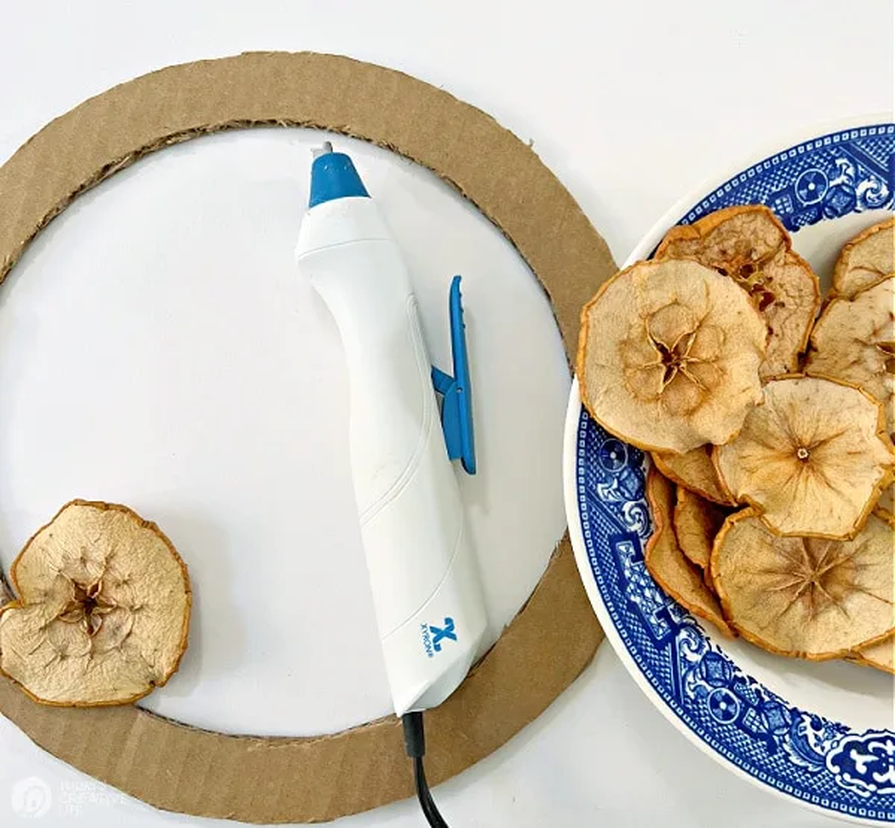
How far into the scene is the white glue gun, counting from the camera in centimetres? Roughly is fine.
About 48 cm

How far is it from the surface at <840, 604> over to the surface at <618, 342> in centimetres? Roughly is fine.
About 11 cm

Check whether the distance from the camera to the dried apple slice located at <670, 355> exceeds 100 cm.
No

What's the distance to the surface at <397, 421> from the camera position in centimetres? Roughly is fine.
About 48 cm

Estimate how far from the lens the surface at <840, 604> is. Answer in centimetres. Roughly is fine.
About 45 cm

